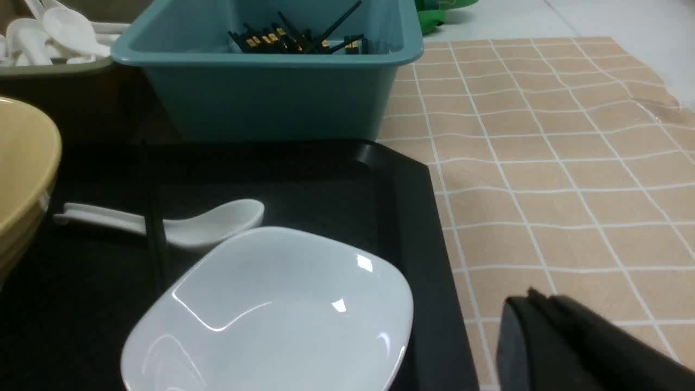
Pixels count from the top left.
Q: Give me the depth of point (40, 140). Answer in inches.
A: 11.2in.
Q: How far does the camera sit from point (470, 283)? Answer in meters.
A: 0.313m.
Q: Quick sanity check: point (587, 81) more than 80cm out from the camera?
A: No.
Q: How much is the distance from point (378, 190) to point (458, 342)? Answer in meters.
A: 0.161m.
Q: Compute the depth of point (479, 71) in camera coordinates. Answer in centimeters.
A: 55.1cm.
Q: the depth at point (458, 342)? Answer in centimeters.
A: 24.9cm.
